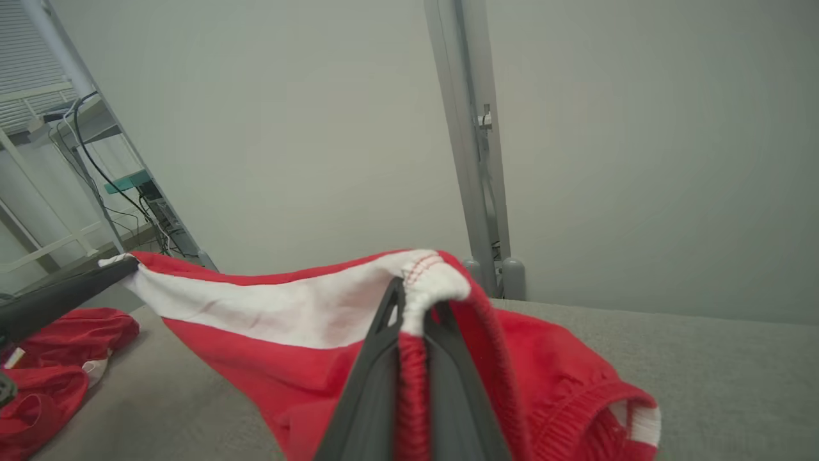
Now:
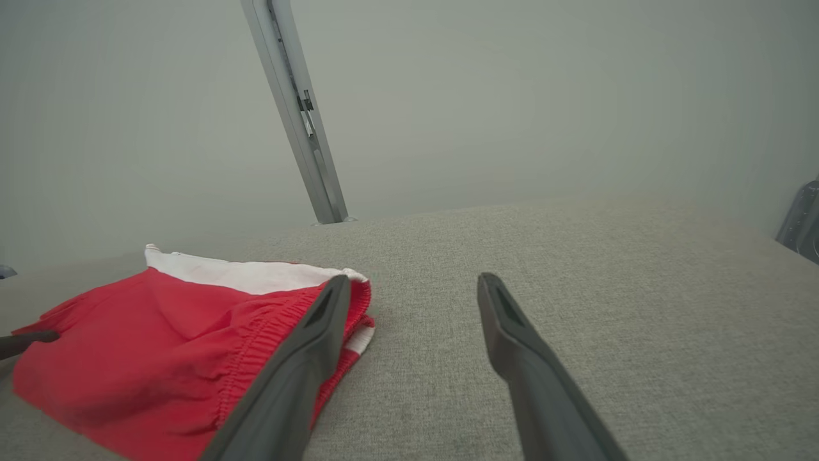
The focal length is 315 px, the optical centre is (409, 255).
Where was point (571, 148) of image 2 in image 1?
out of view
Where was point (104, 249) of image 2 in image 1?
[274, 251]
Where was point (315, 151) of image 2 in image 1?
[485, 179]
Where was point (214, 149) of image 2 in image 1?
[374, 172]
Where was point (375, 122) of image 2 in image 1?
[578, 147]
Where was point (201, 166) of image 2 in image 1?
[360, 188]
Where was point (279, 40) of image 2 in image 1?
[462, 41]
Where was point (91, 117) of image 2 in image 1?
[269, 135]
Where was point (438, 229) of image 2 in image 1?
[744, 423]
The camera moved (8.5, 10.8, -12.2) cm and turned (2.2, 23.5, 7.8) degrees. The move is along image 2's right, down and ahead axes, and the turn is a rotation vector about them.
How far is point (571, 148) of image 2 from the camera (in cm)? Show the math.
Same point in image 1: out of view, so can't triangulate
Estimated depth ~ 59.5 cm
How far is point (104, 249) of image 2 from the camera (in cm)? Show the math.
Same point in image 1: (274, 251)
Lens distortion: too large to triangulate
Estimated depth ~ 76.3 cm
